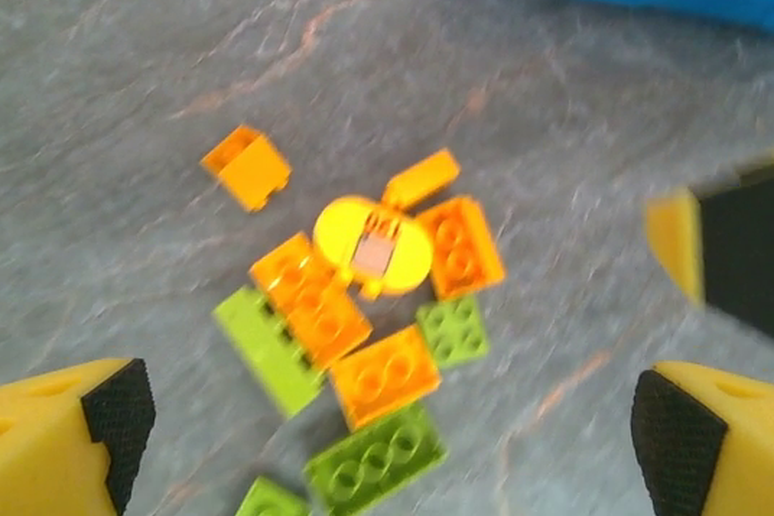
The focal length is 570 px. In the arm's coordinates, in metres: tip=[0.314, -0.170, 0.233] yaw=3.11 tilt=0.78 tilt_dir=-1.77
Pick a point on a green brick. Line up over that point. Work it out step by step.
Green brick: at (384, 456)
Spot straight below the gripper: (337, 372)
Offset right in the picture ≈ 0.023 m
Offset up in the picture ≈ -0.040 m
Picture right, in the arm's axes = (cos(yaw), sin(yaw)) = (cos(3.11), sin(3.11)) = (-1.000, 0.032)
Picture up, in the arm's axes = (-sin(yaw), cos(yaw)) = (-0.032, -1.000)
Move = offset right * picture right + offset up * picture up = 0.023 * (-1.000, 0.032) + (-0.040) * (-0.032, -1.000) = (-0.022, 0.041) m
New position = tip + move = (0.314, -0.170) + (-0.022, 0.041) = (0.292, -0.129) m
Distance to move = sqrt((-0.022)^2 + 0.041^2) = 0.047 m
Already lined up (within 0.02 m)? 0.047 >= 0.02, so no
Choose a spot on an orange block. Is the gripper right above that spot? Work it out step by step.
Orange block: at (387, 376)
Spot straight below the gripper: (337, 372)
Offset right in the picture ≈ 0.025 m
Offset up in the picture ≈ -0.003 m
Picture right, in the arm's axes = (cos(yaw), sin(yaw)) = (cos(3.11), sin(3.11)) = (-1.000, 0.032)
Picture up, in the arm's axes = (-sin(yaw), cos(yaw)) = (-0.032, -1.000)
Move = offset right * picture right + offset up * picture up = 0.025 * (-1.000, 0.032) + (-0.003) * (-0.032, -1.000) = (-0.025, 0.004) m
New position = tip + move = (0.314, -0.170) + (-0.025, 0.004) = (0.289, -0.166) m
Distance to move = sqrt((-0.025)^2 + 0.004^2) = 0.025 m
Lined up (within 0.02 m)? 0.025 >= 0.02, so no
